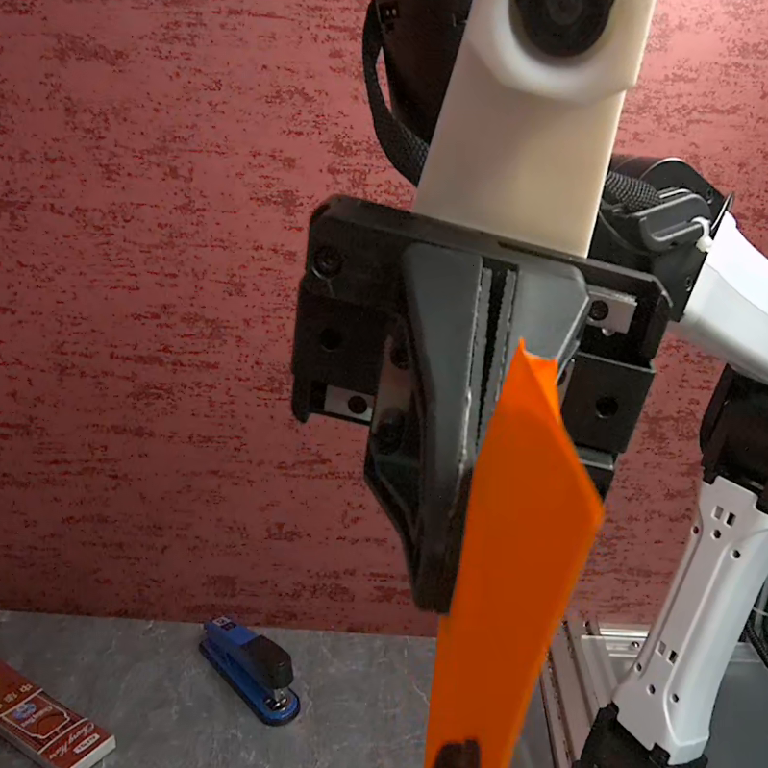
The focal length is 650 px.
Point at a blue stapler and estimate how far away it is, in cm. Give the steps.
Position in the image: (253, 662)
Edges: (214, 619), (297, 714)
Size in the image = √((297 - 214)² + (714 - 619)²) = 126 px
True size ≈ 14.1 cm
Distance = focal length · true size / size in the image = 650 · 14.1 / 126 = 72.7 cm
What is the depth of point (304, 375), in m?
0.190
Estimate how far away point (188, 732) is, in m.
0.646
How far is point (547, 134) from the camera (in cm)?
15.7
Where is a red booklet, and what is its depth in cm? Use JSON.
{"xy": [61, 738], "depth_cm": 60.7}
